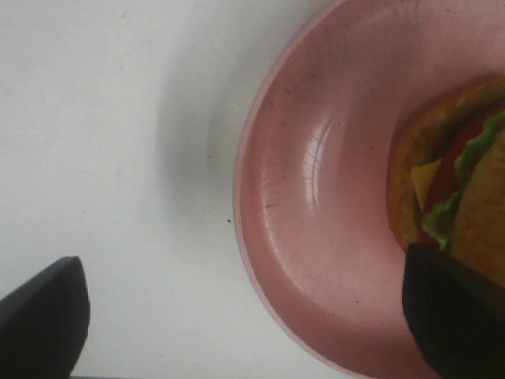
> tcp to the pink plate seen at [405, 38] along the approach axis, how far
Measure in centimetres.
10.1
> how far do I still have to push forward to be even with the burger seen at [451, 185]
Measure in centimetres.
5.9
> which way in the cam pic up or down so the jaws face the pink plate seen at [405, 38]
up
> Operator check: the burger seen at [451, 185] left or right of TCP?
right
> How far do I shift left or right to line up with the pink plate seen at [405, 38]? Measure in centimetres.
7.7 to the right
